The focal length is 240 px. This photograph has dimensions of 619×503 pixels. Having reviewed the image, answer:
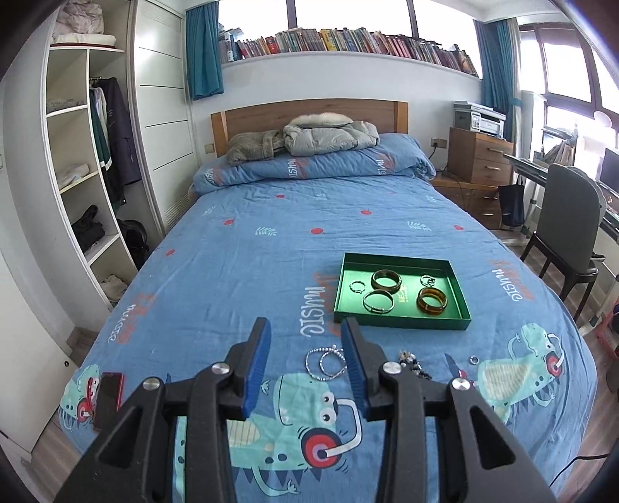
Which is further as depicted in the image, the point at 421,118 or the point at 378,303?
the point at 421,118

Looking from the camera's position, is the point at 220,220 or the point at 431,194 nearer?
the point at 220,220

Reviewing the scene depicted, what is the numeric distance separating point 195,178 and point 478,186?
210.7cm

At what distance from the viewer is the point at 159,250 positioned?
841 mm

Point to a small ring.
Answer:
[474, 361]

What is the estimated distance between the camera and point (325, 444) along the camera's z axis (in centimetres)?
28.5

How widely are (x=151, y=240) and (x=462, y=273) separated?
1753mm

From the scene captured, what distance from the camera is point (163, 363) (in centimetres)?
41.2

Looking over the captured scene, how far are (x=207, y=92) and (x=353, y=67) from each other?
1151 millimetres

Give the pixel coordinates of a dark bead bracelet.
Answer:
[412, 361]

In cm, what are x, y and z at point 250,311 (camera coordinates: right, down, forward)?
(-12.8, 11.6, 52.1)

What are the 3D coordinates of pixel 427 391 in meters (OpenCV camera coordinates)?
(0.041, 0.044, 0.063)

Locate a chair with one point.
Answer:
(569, 224)

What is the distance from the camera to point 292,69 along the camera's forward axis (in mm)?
1397

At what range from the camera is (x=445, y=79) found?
1337 millimetres

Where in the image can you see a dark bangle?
(385, 279)

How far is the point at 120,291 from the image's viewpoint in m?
1.123

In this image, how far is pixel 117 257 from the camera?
3.538ft

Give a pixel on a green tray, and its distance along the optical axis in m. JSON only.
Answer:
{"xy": [402, 323], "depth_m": 0.439}

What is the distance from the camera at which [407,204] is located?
1.002 metres

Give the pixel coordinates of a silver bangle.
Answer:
(378, 302)

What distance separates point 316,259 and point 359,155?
0.966m

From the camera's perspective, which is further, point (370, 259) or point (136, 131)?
point (136, 131)
